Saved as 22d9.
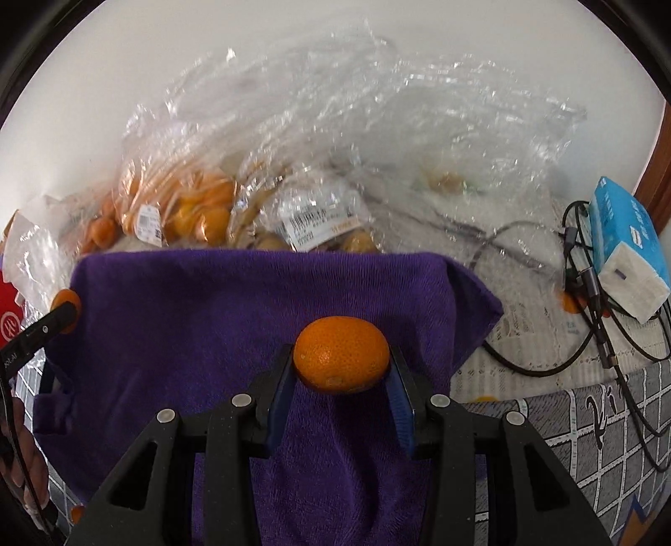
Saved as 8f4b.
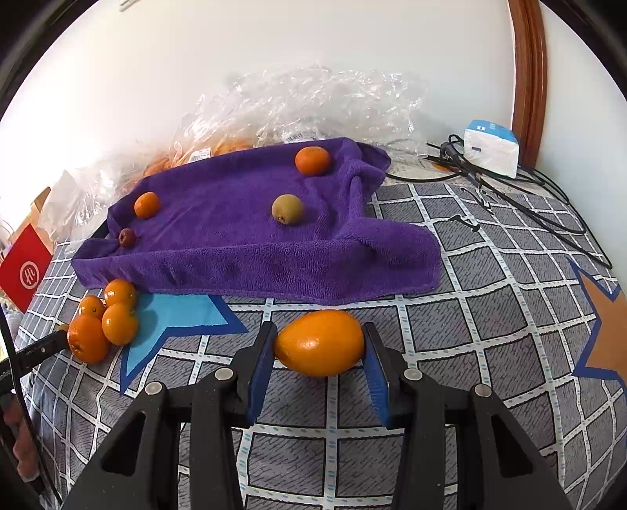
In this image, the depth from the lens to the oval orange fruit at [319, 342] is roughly 4 inches.
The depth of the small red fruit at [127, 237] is 8 inches.
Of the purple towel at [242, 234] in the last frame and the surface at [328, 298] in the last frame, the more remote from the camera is the purple towel at [242, 234] in the last frame.
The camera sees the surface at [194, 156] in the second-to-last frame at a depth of 8 inches.
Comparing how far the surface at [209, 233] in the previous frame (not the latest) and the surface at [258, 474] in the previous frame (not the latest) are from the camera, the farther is the surface at [209, 233] in the previous frame (not the latest).
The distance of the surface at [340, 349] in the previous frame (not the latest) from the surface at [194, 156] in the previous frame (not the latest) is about 9 inches.
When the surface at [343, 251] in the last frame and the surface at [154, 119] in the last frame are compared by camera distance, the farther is the surface at [154, 119] in the last frame.
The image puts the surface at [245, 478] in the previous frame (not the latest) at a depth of 2 inches.
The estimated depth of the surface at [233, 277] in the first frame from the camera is 6 inches.
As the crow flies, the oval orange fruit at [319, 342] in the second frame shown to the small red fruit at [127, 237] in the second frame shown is 10 inches.
